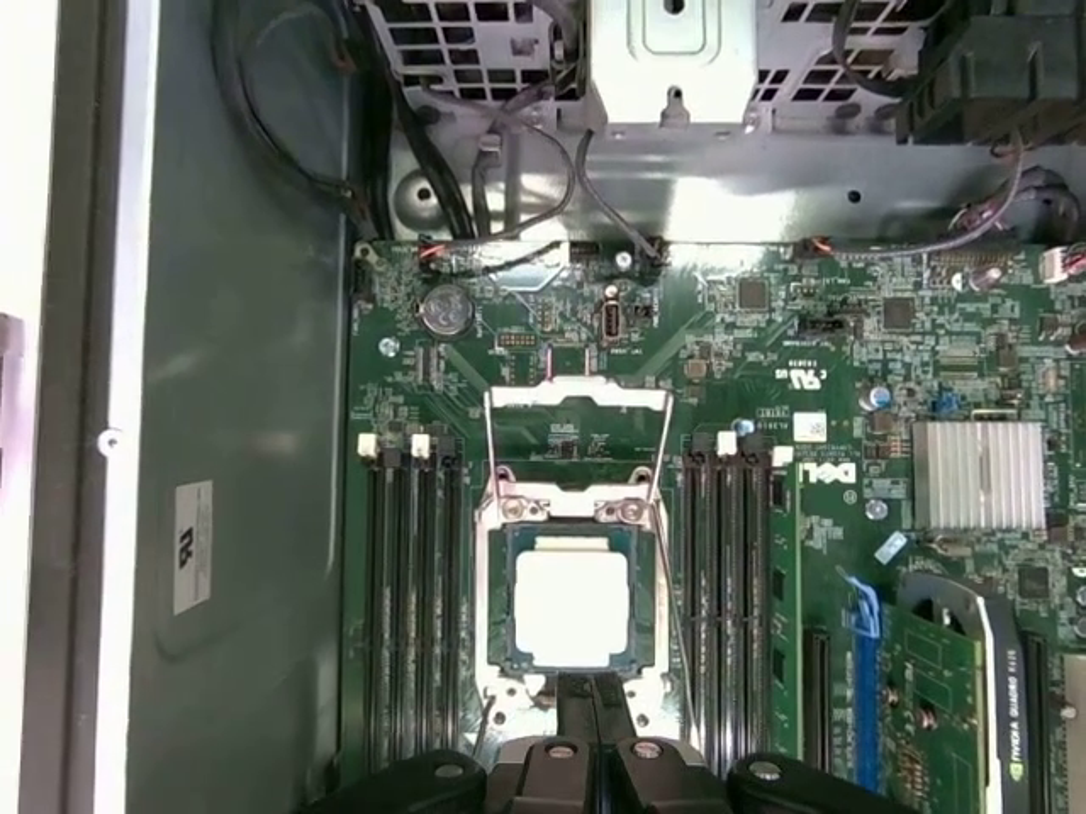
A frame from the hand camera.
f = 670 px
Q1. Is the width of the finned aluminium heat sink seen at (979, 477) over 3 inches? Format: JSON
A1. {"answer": false}

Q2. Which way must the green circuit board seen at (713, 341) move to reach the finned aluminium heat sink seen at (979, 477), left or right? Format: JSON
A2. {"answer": "right"}

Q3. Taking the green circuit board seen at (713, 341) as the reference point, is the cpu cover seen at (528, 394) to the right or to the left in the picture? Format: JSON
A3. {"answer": "left"}

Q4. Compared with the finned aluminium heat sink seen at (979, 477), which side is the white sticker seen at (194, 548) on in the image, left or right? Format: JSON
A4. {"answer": "left"}

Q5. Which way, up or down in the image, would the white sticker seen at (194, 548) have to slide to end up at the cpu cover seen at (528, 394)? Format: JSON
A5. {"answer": "up"}

